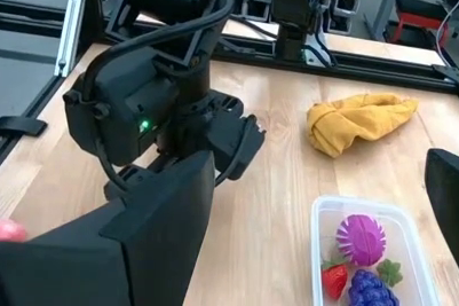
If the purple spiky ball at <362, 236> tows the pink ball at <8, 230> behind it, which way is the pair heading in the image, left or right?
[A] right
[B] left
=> [A] right
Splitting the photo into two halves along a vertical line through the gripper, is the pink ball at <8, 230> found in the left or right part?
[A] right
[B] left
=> [B] left
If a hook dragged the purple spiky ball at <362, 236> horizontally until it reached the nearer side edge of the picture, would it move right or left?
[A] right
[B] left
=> [A] right
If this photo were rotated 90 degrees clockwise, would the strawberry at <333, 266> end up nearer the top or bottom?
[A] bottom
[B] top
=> [A] bottom
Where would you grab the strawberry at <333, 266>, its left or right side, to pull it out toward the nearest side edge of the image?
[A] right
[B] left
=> [A] right
